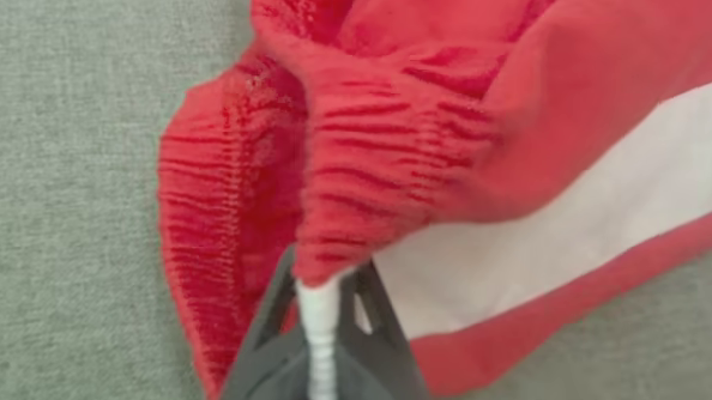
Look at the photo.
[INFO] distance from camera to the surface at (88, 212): 13.4 centimeters
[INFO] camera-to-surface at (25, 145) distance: 14.1 centimeters
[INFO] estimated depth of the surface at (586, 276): 15.7 centimeters
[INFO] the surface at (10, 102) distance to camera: 14.7 centimeters
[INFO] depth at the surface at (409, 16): 15.5 centimeters
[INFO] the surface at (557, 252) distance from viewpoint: 15.6 centimeters
